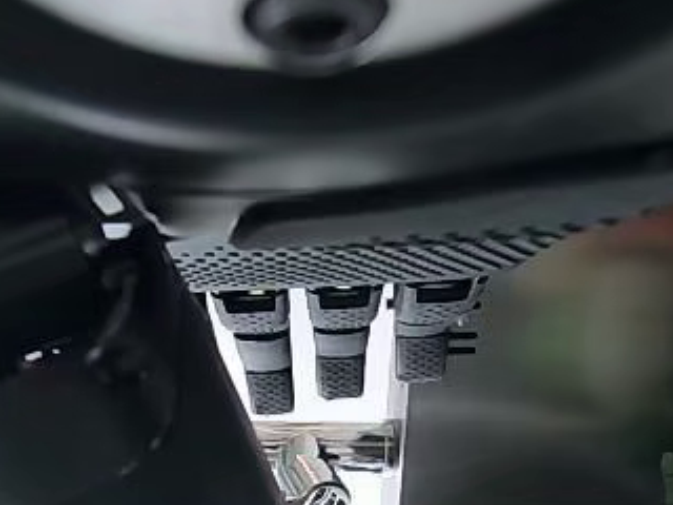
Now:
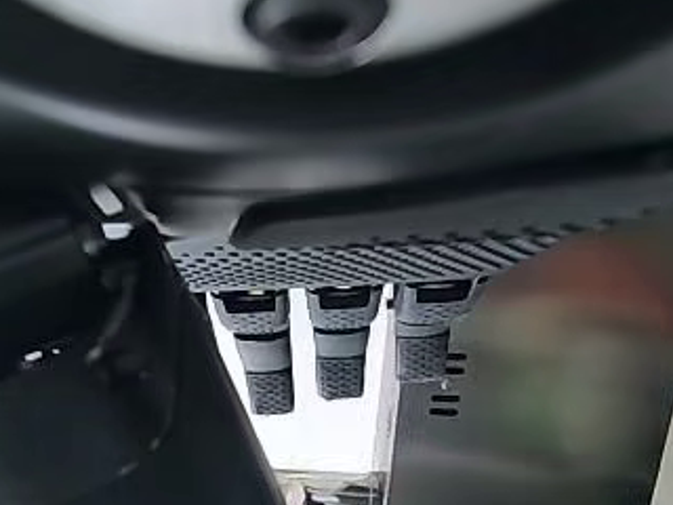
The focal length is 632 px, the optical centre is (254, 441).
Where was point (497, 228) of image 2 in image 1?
on the gripper
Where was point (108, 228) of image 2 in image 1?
on the gripper
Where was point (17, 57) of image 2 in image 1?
on the gripper
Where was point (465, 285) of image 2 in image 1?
on the gripper
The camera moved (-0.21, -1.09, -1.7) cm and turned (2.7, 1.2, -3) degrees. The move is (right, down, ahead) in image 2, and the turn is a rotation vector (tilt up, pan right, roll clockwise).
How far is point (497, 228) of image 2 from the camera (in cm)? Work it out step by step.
Same point in image 1: it moves with the camera, so can't triangulate
Depth by eye: about 6.3 cm
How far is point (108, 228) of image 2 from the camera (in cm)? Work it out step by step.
Same point in image 1: it moves with the camera, so can't triangulate
Depth by eye: about 5.6 cm
